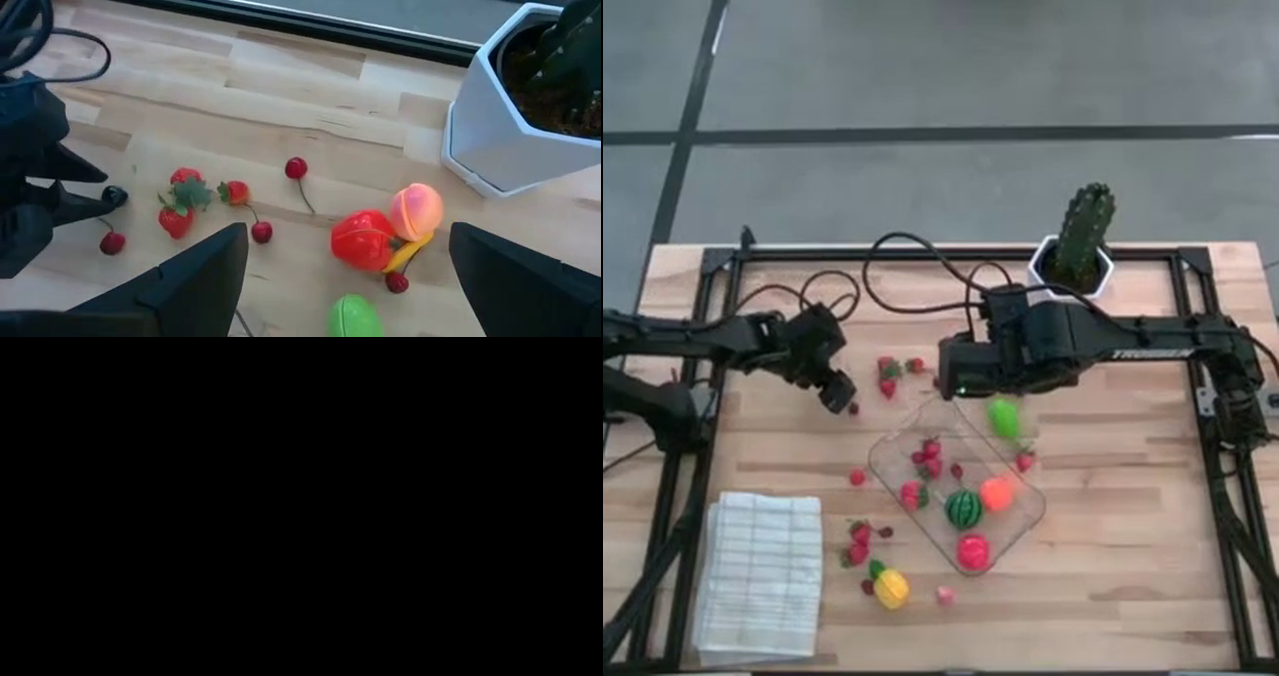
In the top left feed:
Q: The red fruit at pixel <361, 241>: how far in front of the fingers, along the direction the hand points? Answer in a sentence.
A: The remaining forward travel before the fingers are even with the red fruit at pixel <361, 241> is 17.2 cm.
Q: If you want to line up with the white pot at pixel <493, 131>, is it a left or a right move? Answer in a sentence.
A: Aligning the TCP with the white pot at pixel <493, 131> requires a shift to the right.
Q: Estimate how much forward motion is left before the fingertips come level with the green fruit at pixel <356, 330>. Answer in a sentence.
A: Along where the gripper points, the separation between its tips and the green fruit at pixel <356, 330> is 12.7 cm.
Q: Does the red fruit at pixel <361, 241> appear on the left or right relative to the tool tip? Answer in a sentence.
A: In the photo, the red fruit at pixel <361, 241> is found to the right of the gripper.
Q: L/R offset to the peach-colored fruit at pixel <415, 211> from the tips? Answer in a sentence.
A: Relative to the jaws, the side-to-side position of the peach-colored fruit at pixel <415, 211> is 7.5 cm to the right.
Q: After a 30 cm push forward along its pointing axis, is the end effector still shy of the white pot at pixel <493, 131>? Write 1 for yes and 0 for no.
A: 0
